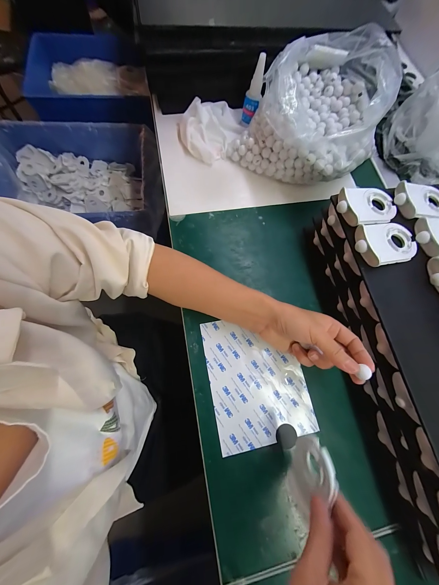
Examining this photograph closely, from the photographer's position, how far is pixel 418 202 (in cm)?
30.4

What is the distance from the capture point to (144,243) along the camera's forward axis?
0.28 m

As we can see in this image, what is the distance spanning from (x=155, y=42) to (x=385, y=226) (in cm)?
48.0

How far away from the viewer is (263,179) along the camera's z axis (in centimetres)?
41.8

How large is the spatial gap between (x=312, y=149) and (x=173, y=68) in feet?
0.96

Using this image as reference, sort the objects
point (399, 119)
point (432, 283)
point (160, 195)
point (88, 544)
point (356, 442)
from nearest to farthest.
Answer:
point (88, 544), point (432, 283), point (356, 442), point (399, 119), point (160, 195)

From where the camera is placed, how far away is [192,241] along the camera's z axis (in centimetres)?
35.8

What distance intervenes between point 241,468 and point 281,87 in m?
0.55

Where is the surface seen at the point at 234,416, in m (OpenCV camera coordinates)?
(0.020, 0.168, 0.285)

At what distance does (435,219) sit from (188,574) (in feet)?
4.00

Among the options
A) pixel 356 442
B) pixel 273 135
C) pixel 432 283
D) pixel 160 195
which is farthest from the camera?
pixel 160 195

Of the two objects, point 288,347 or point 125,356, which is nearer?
point 288,347

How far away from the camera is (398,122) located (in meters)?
0.43

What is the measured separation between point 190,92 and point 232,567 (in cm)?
74.2

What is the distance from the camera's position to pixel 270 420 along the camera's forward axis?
0.943 ft

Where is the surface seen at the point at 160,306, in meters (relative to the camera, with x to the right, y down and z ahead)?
(-0.144, 0.033, 0.515)

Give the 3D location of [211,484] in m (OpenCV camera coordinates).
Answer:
(-0.010, 0.240, 0.261)

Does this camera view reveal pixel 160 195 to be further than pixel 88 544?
Yes

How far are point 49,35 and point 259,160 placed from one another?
1221mm

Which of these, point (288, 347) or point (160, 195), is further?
point (160, 195)

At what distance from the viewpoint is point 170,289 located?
28.0 cm

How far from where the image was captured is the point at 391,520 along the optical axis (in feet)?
0.88

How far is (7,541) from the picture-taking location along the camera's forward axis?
14.4cm
